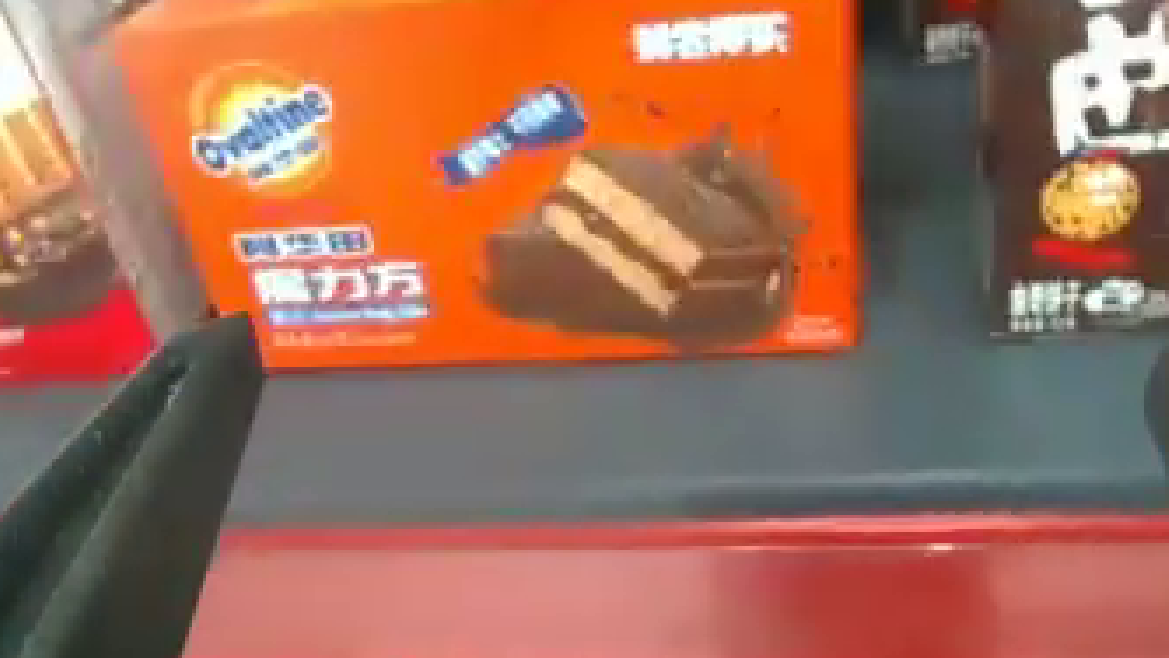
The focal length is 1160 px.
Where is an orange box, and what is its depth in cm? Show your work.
Position in the image: (509, 141)
Opposite edges: (163, 160), (856, 130)
Size in pixels = sqrt((856 - 163)^2 + (160 - 130)^2) = 694 px
True size: about 16.7 cm
Distance from the camera = focal length * true size / size in pixels = 1160 * 16.7 / 694 = 27.9 cm
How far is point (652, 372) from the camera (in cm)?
29.8
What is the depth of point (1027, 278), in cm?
27.8
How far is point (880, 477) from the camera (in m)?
0.26
